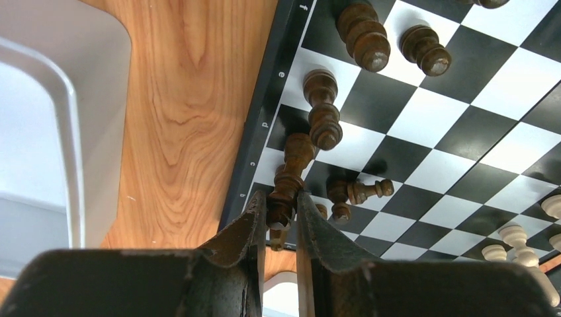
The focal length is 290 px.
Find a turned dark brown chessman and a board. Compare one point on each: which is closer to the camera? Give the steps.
Turned dark brown chessman: at (363, 34), depth ≈ 10.0 cm
Board: at (452, 133), depth ≈ 16.3 cm
Depths: 10.0 < 16.3
Closer to the camera: turned dark brown chessman
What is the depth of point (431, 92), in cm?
14.6
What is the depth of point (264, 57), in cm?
13.8
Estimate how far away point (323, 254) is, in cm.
7.1
